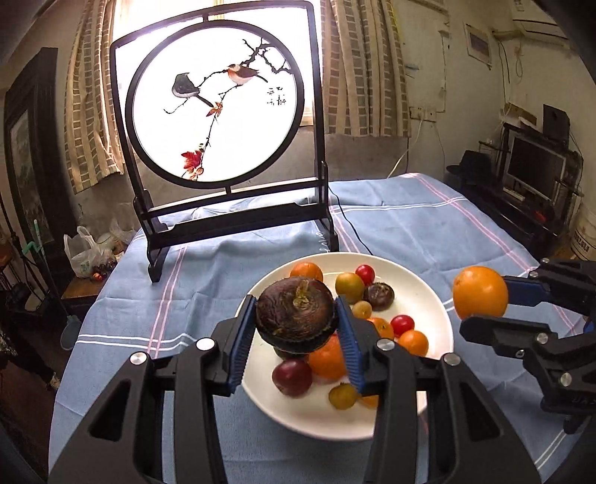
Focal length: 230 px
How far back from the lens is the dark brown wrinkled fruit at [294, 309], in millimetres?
About 104 millimetres
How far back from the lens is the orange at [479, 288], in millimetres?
About 89 millimetres
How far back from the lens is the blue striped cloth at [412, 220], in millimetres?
About 464 millimetres
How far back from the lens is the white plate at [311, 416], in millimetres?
About 173 millimetres
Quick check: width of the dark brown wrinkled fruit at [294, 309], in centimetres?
About 3.6 centimetres
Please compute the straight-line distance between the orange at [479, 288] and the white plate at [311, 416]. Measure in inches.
About 7.2 inches
